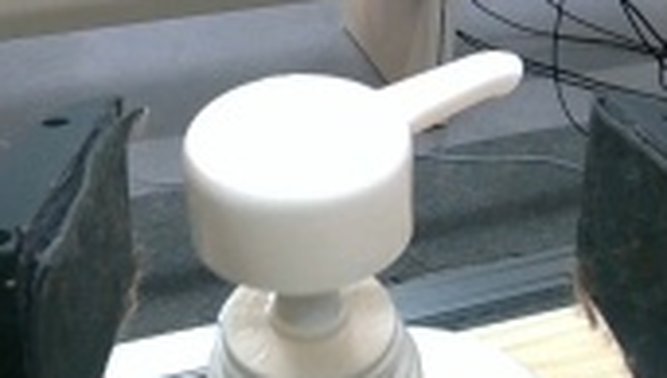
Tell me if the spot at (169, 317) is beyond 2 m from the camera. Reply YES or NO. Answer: NO
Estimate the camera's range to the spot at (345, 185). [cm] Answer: about 8.4 cm
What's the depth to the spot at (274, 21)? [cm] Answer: about 229.2 cm
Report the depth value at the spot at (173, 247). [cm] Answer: about 150.9 cm
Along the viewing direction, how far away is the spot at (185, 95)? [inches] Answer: about 77.2 in
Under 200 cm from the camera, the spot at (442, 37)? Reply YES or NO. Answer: YES
